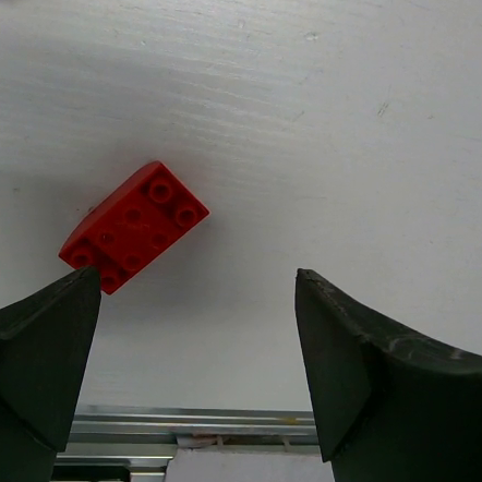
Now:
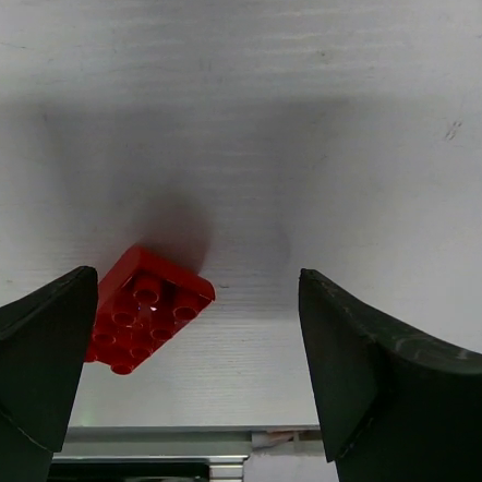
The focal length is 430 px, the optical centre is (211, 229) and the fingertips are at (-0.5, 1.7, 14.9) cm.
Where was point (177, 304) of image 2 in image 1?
[181, 208]
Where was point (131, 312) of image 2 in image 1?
[141, 209]
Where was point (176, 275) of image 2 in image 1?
[185, 184]
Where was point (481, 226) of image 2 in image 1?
[395, 194]
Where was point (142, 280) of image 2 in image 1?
[159, 180]
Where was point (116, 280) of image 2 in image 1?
[130, 186]
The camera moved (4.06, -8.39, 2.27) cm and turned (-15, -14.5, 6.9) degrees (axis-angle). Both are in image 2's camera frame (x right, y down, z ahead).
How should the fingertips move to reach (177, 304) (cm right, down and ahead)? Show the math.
Match in image 1: (181, 208)
Lens distortion: small
Without the rotation = (181, 208) rotated by (15, 14.5, -6.9) degrees = (283, 87)
Disparity in y = 87 - 304 = -217 px
Pixels from centre = 87 - 229 = -142 px
Depth = (focal length * move down - pixels from centre * move ahead) / disparity = (430 * (-8.39) - (-142) * 2.27) / (-217) = (-3607.7 - (-322.34)) / (-217) = -3285.36 / (-217) = 15.1 cm
Right of the camera = (x - centre x) * depth / focal length = (177 - 211) * 15.1 / 430 = -1.2 cm
Down from the camera = (y - centre y) * depth / focal length = (304 - 229) * 15.1 / 430 = 2.6 cm
Offset = (right, down, depth) - fingertips = (-1.2, 2.6, 15.1) - (-0.5, 1.7, 14.9) = (-0.7, 0.9, 0.2) cm
If I closed now, would that point be between the fingertips? yes
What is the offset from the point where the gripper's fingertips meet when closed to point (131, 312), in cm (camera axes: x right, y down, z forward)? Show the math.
Match in image 1: (141, 209)
Lens distortion: small
Without the rotation = (141, 209) rotated by (15, 14.5, -6.9) degrees = (241, 95)
Disparity in y = 95 - 312 = -217 px
Pixels from centre = 95 - 229 = -134 px
Depth = (focal length * move down - pixels from centre * move ahead) / disparity = (430 * (-8.39) - (-134) * 2.27) / (-217) = (-3607.7 - (-304.18)) / (-217) = -3303.52 / (-217) = 15.2 cm
Right of the camera = (x - centre x) * depth / focal length = (131 - 211) * 15.2 / 430 = -2.8 cm
Down from the camera = (y - centre y) * depth / focal length = (312 - 229) * 15.2 / 430 = 2.9 cm
Offset = (right, down, depth) - fingertips = (-2.8, 2.9, 15.2) - (-0.5, 1.7, 14.9) = (-2.3, 1.2, 0.3) cm
If I closed now, would that point be between the fingertips? maybe
